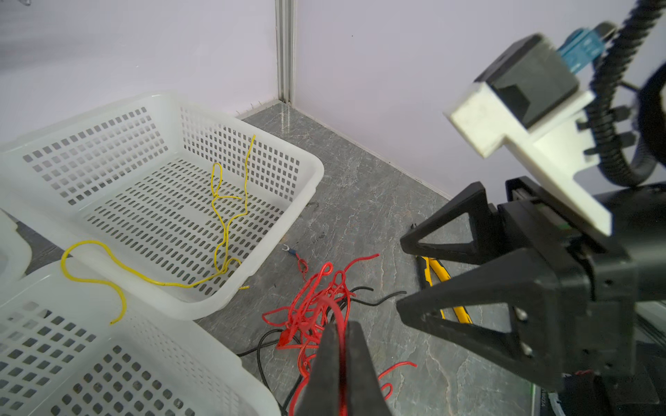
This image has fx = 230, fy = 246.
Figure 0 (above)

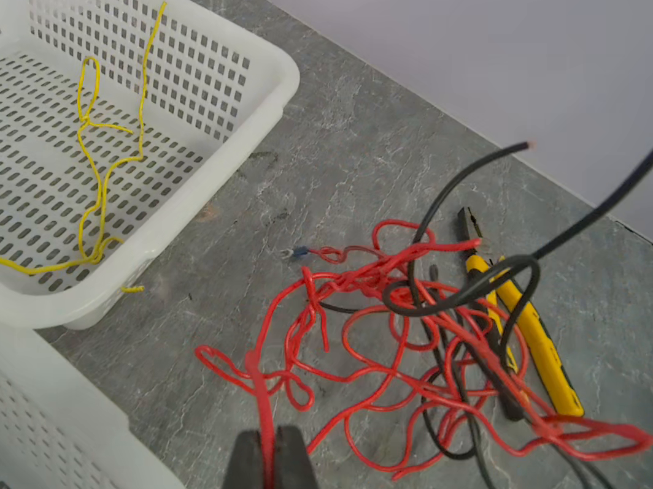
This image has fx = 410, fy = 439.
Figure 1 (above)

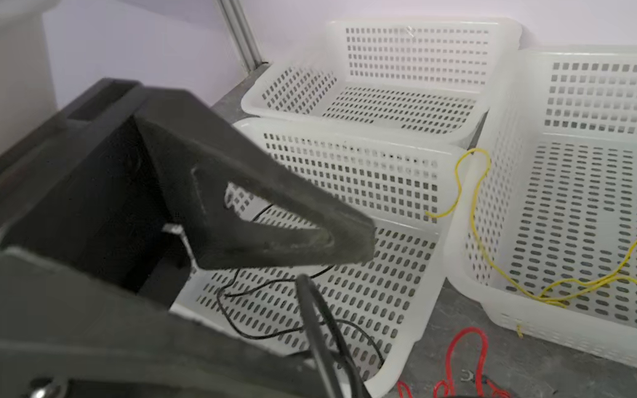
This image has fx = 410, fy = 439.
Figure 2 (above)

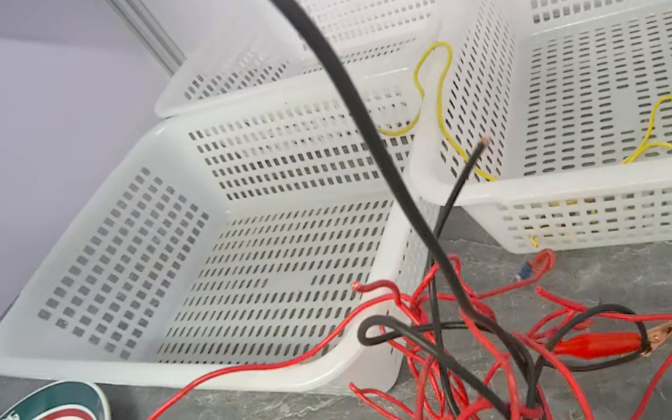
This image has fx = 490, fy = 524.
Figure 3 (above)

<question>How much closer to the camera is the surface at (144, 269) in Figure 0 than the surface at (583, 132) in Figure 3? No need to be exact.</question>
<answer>8 centimetres</answer>
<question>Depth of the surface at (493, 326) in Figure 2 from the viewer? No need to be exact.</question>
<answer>39 centimetres</answer>
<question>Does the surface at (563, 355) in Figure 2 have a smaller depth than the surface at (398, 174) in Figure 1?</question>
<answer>Yes</answer>
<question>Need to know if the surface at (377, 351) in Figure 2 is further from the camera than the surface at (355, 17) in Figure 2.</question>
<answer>No</answer>
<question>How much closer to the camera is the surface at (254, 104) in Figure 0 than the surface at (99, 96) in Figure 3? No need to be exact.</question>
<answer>24 centimetres</answer>
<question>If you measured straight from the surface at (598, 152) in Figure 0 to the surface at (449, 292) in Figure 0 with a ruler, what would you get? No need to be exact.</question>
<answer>9 centimetres</answer>
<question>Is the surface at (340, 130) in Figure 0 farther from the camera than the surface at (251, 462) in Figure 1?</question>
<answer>Yes</answer>
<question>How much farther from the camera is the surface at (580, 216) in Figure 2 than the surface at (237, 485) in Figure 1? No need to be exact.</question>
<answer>36 centimetres</answer>
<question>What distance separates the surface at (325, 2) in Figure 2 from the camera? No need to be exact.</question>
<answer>75 centimetres</answer>
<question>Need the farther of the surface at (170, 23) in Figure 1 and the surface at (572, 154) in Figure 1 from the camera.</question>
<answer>The surface at (572, 154) in Figure 1</answer>
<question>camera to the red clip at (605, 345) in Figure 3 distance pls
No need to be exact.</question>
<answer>27 centimetres</answer>
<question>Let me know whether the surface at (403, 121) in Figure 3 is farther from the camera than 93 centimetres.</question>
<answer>No</answer>
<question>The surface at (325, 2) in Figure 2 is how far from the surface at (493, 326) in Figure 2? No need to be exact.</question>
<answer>60 centimetres</answer>
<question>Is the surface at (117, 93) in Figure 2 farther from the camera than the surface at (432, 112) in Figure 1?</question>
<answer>No</answer>
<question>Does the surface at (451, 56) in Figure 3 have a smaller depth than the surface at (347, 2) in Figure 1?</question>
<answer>Yes</answer>
